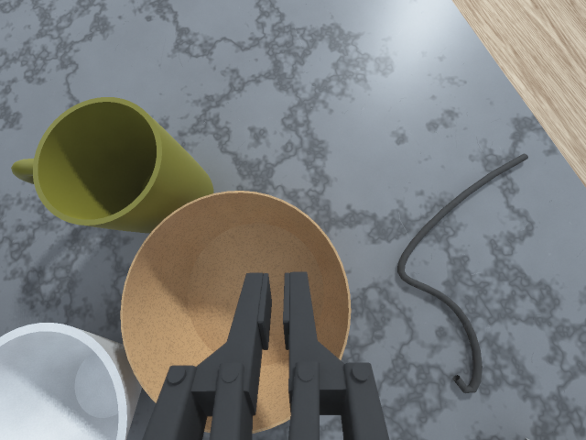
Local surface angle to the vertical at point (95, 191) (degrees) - 2 deg
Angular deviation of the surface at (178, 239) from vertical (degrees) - 8 deg
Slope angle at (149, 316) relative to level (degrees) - 84 deg
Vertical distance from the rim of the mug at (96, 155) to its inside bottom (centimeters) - 7.6 cm
